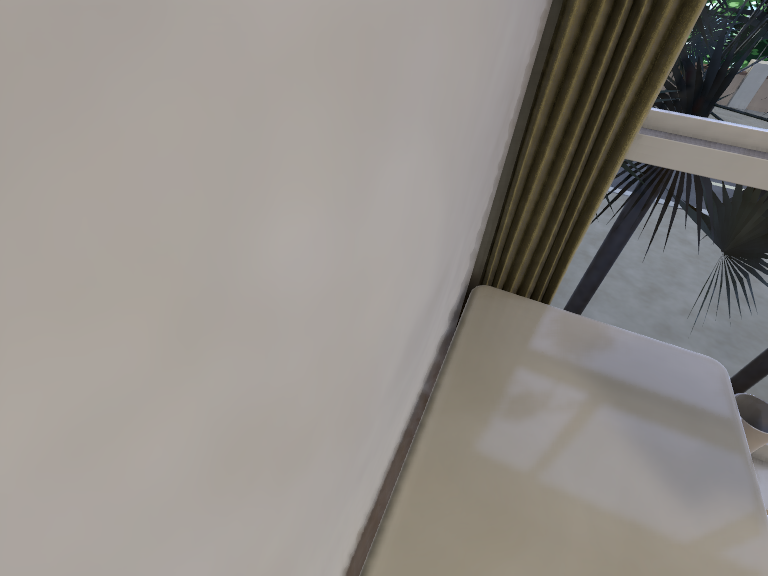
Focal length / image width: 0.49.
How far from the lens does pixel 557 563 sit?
0.686 metres

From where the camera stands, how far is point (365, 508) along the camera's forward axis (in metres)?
0.658

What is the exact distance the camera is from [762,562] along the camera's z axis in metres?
0.709

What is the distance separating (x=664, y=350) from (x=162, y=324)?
4.177 ft

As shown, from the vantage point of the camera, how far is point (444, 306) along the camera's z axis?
81.6cm

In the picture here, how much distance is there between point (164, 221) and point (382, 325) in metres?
0.251

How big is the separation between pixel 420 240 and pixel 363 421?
0.187m

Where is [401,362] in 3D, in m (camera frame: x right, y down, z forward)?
(0.022, 0.095, 0.503)

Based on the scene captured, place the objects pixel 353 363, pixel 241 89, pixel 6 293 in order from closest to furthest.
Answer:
1. pixel 6 293
2. pixel 241 89
3. pixel 353 363

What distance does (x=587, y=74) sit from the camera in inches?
34.93

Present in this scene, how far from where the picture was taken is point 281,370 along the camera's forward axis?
173 mm

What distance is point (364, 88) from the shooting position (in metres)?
0.160

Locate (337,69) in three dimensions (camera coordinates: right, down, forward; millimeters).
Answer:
(-16, -76, 136)

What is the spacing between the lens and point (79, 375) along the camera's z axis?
0.267 ft

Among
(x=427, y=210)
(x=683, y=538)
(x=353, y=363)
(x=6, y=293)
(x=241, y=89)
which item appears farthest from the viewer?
(x=683, y=538)

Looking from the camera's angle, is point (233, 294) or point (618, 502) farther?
point (618, 502)

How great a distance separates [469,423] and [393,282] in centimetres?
65.4

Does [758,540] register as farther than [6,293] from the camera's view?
Yes

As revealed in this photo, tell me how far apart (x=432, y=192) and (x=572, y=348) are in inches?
34.35

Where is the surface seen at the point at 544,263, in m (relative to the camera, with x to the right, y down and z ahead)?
(0.500, -0.076, 1.223)

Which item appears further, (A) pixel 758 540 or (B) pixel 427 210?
(A) pixel 758 540

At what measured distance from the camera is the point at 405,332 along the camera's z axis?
455 mm

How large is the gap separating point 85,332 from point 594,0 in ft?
3.465
